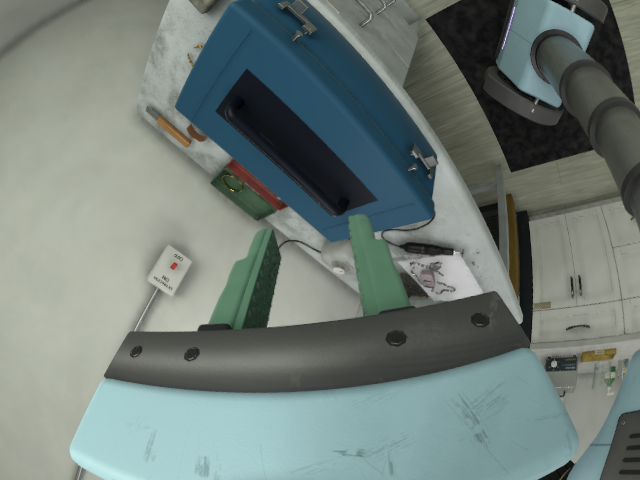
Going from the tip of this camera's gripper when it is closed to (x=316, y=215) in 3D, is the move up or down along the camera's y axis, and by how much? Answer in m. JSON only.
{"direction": "up", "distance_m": 0.041}

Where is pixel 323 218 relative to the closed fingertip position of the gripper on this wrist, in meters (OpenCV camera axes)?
(0.010, -0.036, 0.324)

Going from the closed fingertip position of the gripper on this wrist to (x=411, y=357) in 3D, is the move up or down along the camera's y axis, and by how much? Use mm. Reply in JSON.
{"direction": "down", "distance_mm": 26}

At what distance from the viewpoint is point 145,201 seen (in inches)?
25.41

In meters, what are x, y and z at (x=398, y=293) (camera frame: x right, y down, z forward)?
(0.026, 0.018, 0.087)

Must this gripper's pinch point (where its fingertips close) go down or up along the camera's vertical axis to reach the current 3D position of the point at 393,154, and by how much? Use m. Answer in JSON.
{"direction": "up", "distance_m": 0.107}

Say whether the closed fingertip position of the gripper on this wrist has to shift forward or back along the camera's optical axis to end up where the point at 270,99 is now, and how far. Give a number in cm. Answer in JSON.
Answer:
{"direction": "forward", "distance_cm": 15.0}

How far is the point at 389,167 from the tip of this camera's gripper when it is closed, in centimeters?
21.8

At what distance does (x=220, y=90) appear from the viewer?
0.313 m

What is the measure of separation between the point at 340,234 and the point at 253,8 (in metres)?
0.385

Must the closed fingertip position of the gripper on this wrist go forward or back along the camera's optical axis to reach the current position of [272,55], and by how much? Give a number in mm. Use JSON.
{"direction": "forward", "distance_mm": 98}

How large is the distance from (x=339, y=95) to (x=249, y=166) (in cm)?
20.6

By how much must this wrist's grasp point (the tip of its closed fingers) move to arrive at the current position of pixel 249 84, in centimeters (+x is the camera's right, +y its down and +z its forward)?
(-8.2, -18.7, 13.9)

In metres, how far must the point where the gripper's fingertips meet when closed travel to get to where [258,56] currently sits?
0.236

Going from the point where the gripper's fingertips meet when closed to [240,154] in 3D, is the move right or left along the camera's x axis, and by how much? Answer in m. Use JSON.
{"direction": "left", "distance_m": 0.122}

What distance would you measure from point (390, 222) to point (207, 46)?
1.174 feet

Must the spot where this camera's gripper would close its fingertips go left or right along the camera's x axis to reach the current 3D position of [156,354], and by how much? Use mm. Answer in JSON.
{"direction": "left", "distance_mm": 41}

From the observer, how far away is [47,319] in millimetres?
418

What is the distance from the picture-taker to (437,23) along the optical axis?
836 millimetres

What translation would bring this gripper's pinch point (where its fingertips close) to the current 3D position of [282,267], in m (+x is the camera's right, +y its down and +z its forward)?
(-0.120, 0.092, 0.754)
